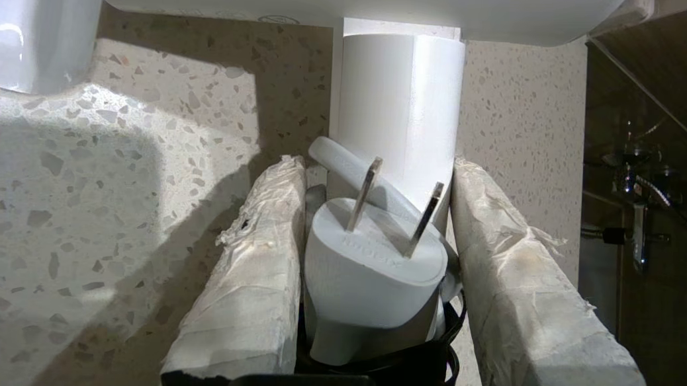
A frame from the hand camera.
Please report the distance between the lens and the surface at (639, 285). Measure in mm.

956 millimeters or so.

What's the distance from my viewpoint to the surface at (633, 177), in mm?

588 millimeters, roughly.

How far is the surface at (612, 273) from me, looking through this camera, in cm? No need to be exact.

91 centimeters from the camera.

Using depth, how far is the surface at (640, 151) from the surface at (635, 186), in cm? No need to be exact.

5 centimeters or so.

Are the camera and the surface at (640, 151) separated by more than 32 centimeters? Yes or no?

Yes.

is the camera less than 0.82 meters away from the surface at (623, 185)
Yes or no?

Yes.

